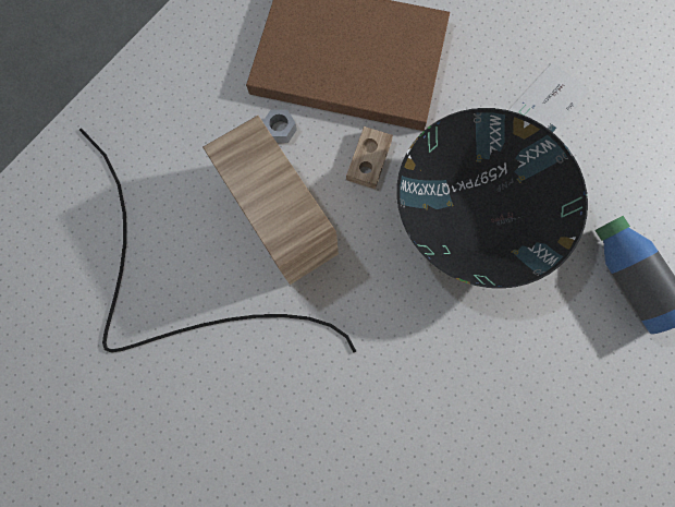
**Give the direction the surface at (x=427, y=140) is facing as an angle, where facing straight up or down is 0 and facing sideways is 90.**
60°

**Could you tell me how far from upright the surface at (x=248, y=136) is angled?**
90°

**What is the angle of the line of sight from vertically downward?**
13°

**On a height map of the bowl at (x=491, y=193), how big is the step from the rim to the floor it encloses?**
0.06 metres

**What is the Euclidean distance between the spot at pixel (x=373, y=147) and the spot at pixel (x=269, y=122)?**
0.12 metres

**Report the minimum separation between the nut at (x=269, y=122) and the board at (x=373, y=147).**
0.07 metres

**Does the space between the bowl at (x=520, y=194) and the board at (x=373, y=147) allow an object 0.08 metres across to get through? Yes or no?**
no

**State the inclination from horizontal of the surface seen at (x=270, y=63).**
0°

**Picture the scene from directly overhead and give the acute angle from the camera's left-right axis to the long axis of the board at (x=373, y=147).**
71°

